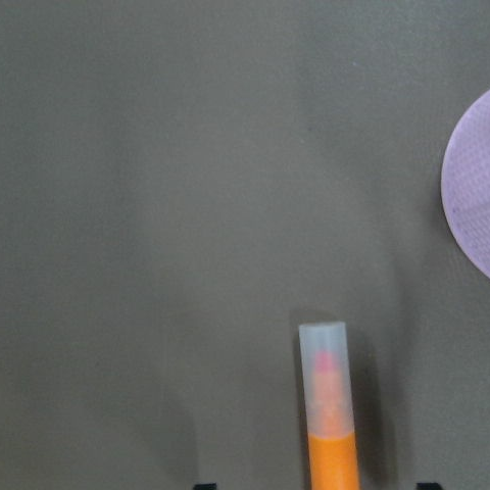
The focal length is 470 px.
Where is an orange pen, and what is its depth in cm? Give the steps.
Position in the image: (325, 356)
Edges: (306, 409), (351, 405)
Apparent size = sqrt((351 - 306)^2 + (409 - 405)^2) = 45 px
Physical size: about 1.5 cm
Depth = focal length * physical size / apparent size = 470 * 1.5 / 45 = 15.7 cm
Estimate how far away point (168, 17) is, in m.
0.175
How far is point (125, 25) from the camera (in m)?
0.175
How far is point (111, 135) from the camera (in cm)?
17.3
